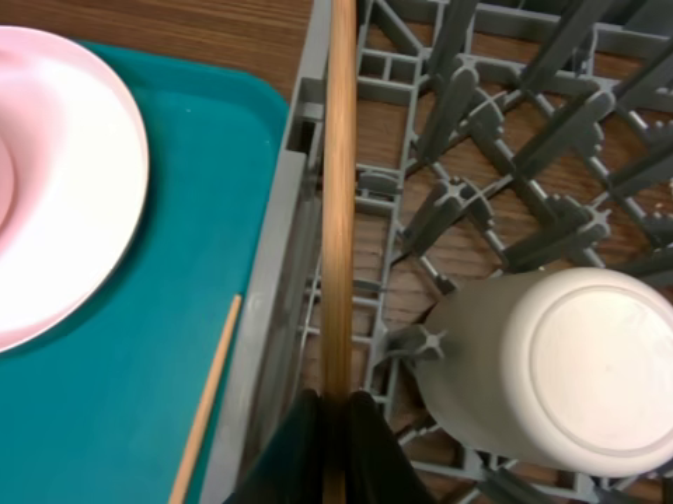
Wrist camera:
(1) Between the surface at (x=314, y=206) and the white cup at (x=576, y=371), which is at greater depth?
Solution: The surface at (x=314, y=206).
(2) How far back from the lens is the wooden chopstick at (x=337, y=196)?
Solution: 9.5 cm.
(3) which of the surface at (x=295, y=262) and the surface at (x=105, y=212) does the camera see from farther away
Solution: The surface at (x=105, y=212).
